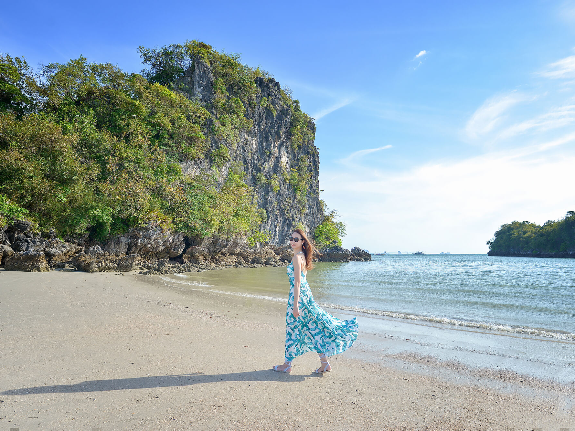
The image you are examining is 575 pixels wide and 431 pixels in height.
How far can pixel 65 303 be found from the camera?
7.60 meters

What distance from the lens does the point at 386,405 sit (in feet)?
10.1

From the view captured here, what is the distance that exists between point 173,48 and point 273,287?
30177 millimetres

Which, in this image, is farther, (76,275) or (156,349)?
(76,275)

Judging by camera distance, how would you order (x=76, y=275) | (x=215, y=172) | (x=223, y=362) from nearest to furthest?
(x=223, y=362) → (x=76, y=275) → (x=215, y=172)

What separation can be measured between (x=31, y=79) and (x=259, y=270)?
22.4 m

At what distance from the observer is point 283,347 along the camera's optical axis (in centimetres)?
505

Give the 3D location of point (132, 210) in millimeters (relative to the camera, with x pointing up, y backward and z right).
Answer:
(352, -20097, -10173)

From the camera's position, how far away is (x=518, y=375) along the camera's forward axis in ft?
13.4

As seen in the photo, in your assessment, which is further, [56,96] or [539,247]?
[539,247]

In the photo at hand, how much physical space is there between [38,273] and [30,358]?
11.6 meters

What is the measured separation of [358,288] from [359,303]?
4.83 meters

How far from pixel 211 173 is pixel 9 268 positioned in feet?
61.8

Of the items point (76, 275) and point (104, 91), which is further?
point (104, 91)

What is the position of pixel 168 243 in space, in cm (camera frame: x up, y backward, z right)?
(-217, -2340, -915)

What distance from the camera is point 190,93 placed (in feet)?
104

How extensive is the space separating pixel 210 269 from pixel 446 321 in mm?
19547

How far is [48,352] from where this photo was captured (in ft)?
13.5

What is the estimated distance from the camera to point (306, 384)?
3.55 metres

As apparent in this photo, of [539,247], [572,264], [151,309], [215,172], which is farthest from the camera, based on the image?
[539,247]

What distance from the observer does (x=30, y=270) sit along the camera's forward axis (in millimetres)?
13509

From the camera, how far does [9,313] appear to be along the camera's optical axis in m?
6.17

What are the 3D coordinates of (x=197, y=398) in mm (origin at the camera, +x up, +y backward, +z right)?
(-1839, -3042, -902)
